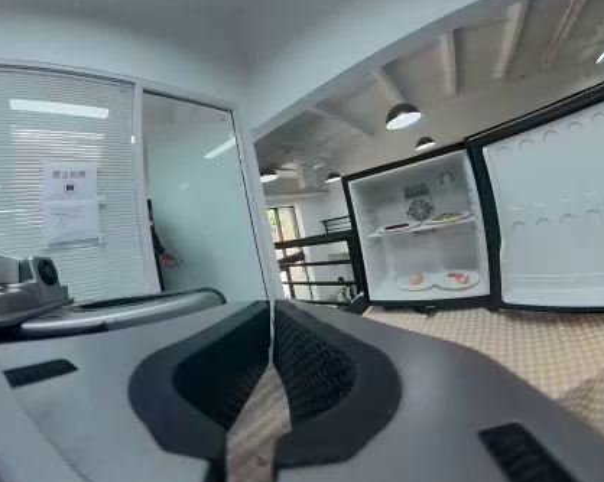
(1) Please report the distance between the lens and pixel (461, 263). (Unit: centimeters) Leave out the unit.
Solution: 75.4
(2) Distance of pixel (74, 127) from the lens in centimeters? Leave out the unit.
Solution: 77.4
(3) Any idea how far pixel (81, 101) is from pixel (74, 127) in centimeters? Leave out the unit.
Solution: 20.3
